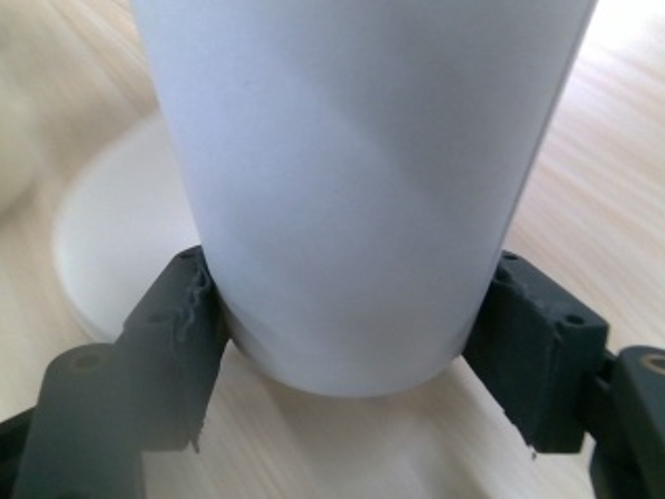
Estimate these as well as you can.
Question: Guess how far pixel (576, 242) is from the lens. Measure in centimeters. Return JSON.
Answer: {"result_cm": 15.3}

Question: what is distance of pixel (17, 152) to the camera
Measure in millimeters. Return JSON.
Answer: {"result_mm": 151}

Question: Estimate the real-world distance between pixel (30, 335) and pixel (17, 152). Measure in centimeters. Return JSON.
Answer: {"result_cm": 7.0}

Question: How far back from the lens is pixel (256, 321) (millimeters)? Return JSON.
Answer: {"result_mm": 75}

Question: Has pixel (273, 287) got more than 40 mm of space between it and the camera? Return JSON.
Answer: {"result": true}

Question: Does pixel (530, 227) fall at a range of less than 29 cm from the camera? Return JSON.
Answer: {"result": true}

